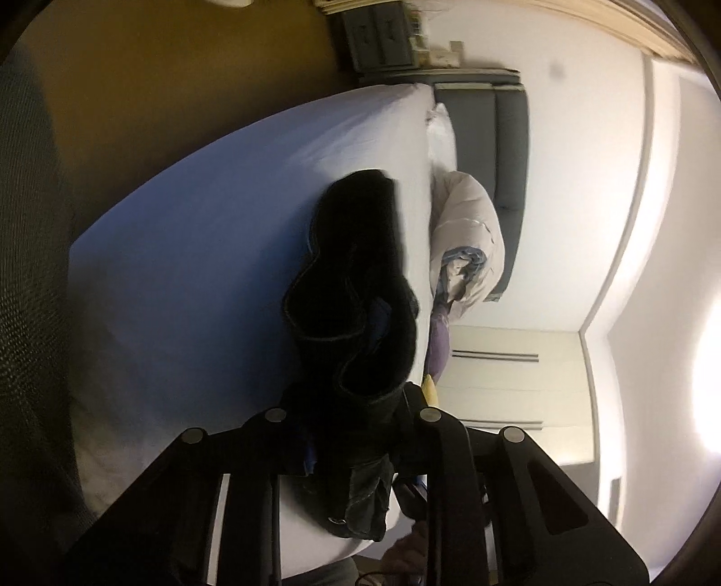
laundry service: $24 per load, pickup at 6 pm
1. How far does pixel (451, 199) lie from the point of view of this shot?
about 1.59 meters
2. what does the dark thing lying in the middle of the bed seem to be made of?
it seems to be made of soft black fabric.
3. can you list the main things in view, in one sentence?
there's a bed with a white sheet, a black piece of clothing, a bundled-up pale duvet, a grey headboard, a bedside unit, pale cupboards and a black gripper.
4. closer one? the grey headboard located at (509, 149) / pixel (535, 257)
the grey headboard located at (509, 149)
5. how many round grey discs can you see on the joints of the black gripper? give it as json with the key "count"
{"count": 4}
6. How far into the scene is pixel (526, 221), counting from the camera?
about 2.41 meters
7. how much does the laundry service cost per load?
$24 per load
